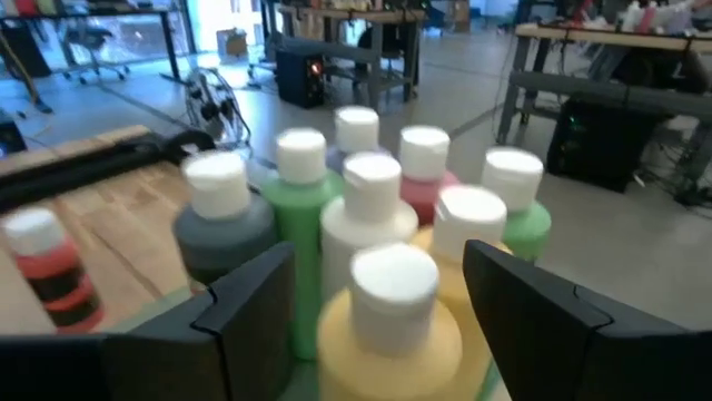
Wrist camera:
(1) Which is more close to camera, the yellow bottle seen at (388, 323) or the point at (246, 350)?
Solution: point at (246, 350)
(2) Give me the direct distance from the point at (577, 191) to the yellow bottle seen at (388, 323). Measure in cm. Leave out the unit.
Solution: 250.5
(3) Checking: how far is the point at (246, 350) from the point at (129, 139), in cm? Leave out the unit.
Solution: 59.2
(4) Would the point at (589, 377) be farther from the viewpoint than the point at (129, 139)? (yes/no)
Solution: No.
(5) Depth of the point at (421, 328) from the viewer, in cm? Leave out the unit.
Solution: 10.8
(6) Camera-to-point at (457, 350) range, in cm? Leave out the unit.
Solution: 11.8
